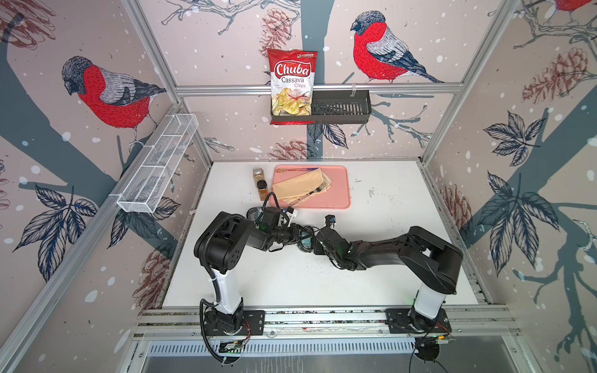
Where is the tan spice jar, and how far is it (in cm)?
(258, 173), 104.8 cm
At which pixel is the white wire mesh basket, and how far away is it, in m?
(175, 131), 0.910 m
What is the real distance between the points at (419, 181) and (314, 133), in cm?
58.7
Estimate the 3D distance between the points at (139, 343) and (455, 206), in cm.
131.4
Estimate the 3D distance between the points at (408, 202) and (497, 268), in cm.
38.6
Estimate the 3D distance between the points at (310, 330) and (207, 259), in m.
0.448
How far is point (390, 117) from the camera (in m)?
1.083
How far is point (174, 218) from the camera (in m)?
0.974
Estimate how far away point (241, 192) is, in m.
1.098
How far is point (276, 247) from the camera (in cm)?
85.2
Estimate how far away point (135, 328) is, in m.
0.743
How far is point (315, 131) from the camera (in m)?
1.151
